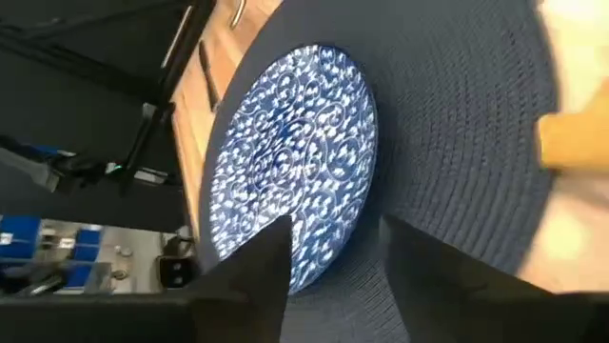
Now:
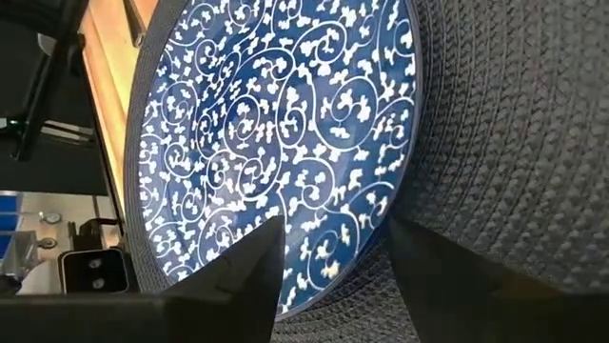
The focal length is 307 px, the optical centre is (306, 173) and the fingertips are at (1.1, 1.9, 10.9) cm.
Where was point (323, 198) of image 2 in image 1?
[329, 213]
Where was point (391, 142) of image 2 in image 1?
[363, 176]
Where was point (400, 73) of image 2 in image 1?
[369, 136]
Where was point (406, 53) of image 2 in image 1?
[372, 124]
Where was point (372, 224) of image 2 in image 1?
[351, 225]
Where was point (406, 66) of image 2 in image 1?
[371, 131]
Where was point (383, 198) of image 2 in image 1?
[357, 208]
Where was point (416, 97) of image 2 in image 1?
[375, 149]
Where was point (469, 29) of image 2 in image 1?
[412, 109]
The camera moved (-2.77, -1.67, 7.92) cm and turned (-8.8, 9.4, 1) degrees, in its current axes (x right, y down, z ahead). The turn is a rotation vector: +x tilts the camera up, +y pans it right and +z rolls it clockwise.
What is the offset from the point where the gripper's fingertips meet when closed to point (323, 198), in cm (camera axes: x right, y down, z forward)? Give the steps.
In image 1: (329, 213)
Lens distortion: small
Without the rotation = (329, 213) rotated by (8.8, -9.4, -1) degrees = (279, 166)
Parallax in x = 279 - 323 = -44 px
Pixels from centre = 279 - 306 = -27 px
Depth = (focal length * move right - pixels from centre * move ahead) / parallax = (307 * (-2.77) - (-27) * 7.92) / (-44) = (-850.39 - (-213.84)) / (-44) = -636.55 / (-44) = 14.5 cm
Right of the camera = (x - centre x) * depth / focal length = (323 - 306) * 14.5 / 307 = 0.8 cm
Down from the camera = (y - centre y) * depth / focal length = (198 - 173) * 14.5 / 307 = 1.2 cm
From the fingertips = (right, down, depth) - fingertips = (0.8, 1.2, 14.5) - (1.1, 1.9, 10.9) = (-0.3, -0.7, 3.6) cm
Is that point where the fingertips would close? no
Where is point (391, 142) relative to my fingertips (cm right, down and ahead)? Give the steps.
In image 1: (363, 176)
Lens distortion: small
Without the rotation = (363, 176) rotated by (8.8, -9.4, -1) degrees = (312, 128)
Parallax in x = 312 - 391 = -79 px
Pixels from centre = 312 - 306 = 6 px
Depth = (focal length * move right - pixels from centre * move ahead) / parallax = (307 * (-2.77) - 6 * 7.92) / (-79) = (-850.39 - 47.52) / (-79) = -897.91 / (-79) = 11.4 cm
Right of the camera = (x - centre x) * depth / focal length = (391 - 306) * 11.4 / 307 = 3.2 cm
Down from the camera = (y - centre y) * depth / focal length = (142 - 173) * 11.4 / 307 = -1.2 cm
From the fingertips = (right, down, depth) - fingertips = (3.2, -1.2, 11.4) - (1.1, 1.9, 10.9) = (2.1, -3.1, 0.5) cm
Is that point where the fingertips would close? no
